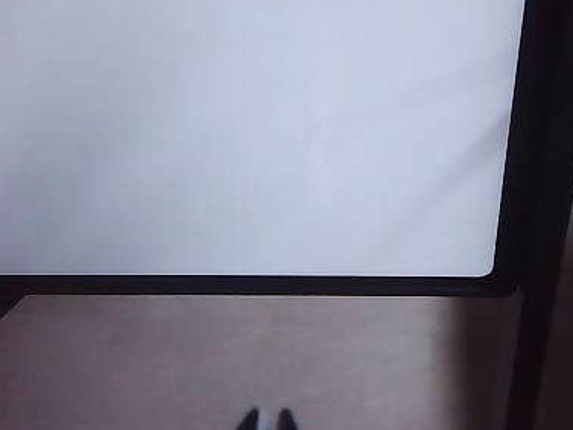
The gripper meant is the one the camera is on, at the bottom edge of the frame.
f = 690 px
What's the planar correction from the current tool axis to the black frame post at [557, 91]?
Right: 12.1cm and down: 8.3cm.
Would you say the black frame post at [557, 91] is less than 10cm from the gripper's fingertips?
No.
